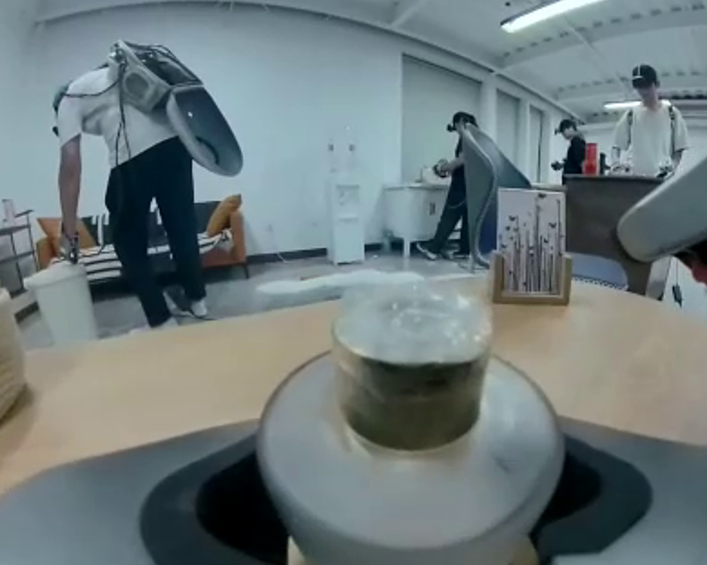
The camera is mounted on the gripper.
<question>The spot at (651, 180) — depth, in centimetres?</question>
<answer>67.6</answer>
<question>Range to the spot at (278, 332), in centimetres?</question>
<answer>26.7</answer>
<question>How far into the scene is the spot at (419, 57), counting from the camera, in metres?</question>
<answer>2.970</answer>
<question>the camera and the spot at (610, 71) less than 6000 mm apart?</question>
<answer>Yep</answer>
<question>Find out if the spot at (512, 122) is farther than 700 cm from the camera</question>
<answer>Nope</answer>
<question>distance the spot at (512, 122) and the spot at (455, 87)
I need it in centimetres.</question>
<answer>139.5</answer>
